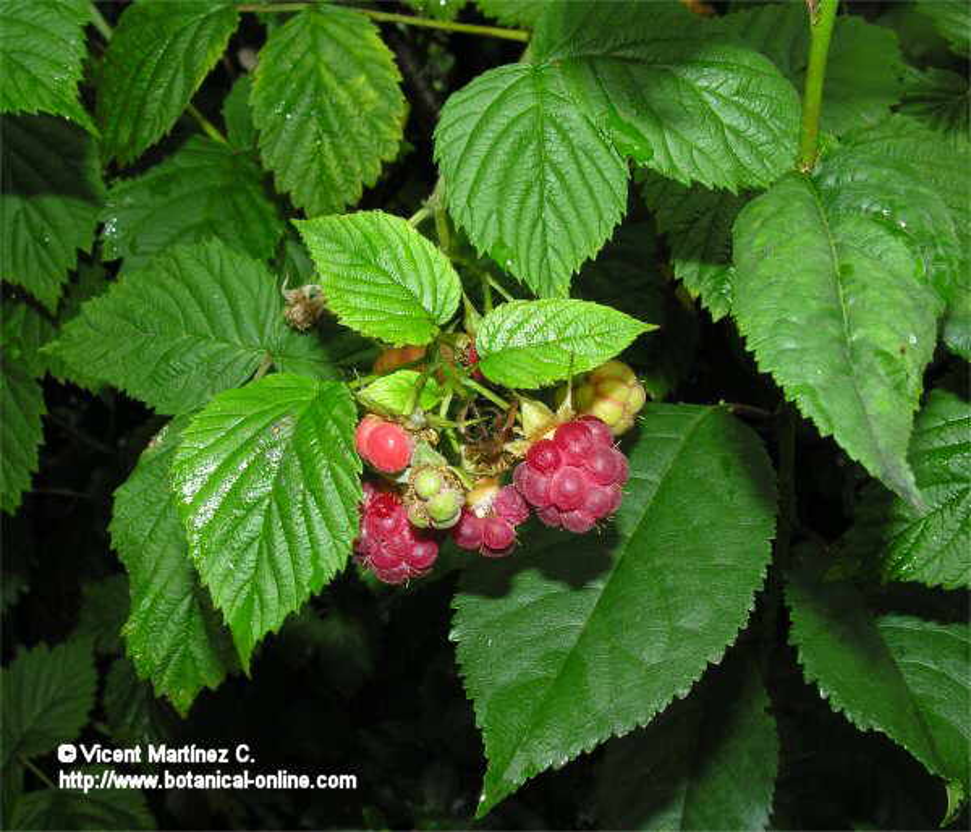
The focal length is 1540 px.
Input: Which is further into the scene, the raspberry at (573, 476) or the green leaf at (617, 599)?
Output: The green leaf
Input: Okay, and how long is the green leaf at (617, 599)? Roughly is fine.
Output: 0.08m
